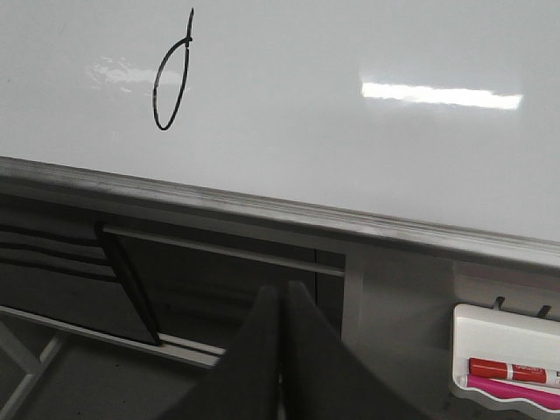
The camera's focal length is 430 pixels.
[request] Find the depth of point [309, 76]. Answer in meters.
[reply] Roughly 0.332 m.
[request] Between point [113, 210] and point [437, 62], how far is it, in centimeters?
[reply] Roughly 35.5 cm.
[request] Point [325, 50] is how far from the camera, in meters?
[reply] Roughly 0.324 m.
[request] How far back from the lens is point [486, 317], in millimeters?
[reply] Roughly 425 mm.
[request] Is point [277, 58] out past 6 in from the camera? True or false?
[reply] True.
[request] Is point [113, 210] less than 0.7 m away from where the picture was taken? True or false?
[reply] True.
